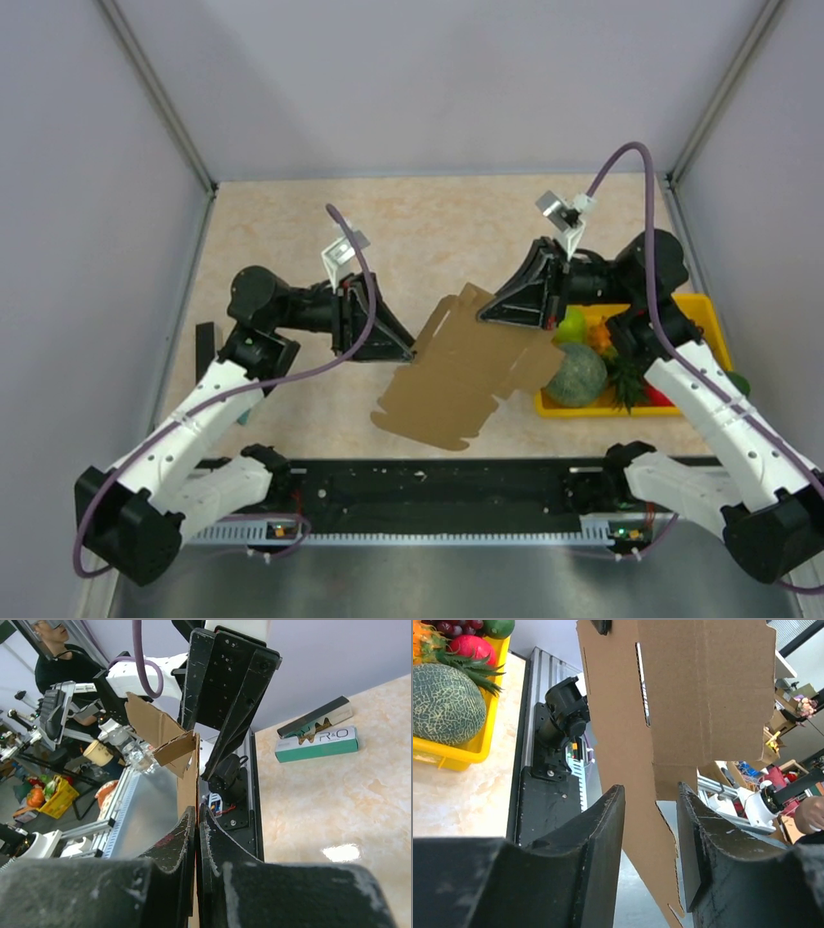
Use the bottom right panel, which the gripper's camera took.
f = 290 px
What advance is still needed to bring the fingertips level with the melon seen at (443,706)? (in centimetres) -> Roughly 19 cm
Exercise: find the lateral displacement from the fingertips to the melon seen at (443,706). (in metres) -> Left 0.27 m
